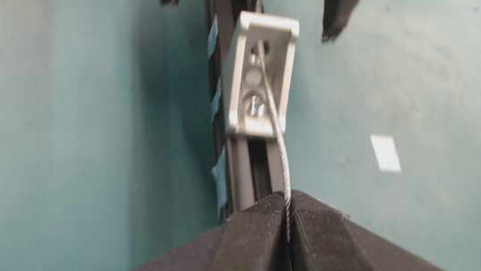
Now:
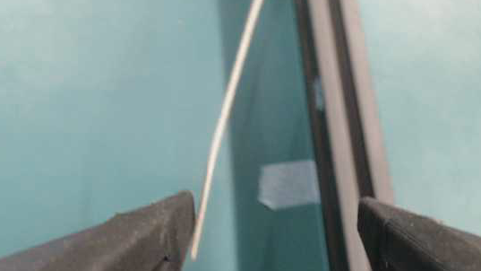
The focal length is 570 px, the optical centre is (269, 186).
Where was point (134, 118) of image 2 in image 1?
out of view
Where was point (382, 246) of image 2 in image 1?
on the gripper
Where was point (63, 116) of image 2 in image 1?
out of view
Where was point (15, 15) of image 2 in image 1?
out of view
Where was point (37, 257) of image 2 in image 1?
on the gripper
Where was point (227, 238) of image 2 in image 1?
out of view
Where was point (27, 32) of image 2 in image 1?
out of view
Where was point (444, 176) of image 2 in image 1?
out of view
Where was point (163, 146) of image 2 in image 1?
out of view
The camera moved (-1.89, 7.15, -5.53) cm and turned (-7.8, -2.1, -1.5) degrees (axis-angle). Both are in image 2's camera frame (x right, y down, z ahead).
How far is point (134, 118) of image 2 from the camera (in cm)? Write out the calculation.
In image 1: out of view, so can't triangulate
Estimated depth ≈ 21.7 cm
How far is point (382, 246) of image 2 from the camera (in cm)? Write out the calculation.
In image 1: it moves with the camera, so can't triangulate
Estimated depth ≈ 13.6 cm
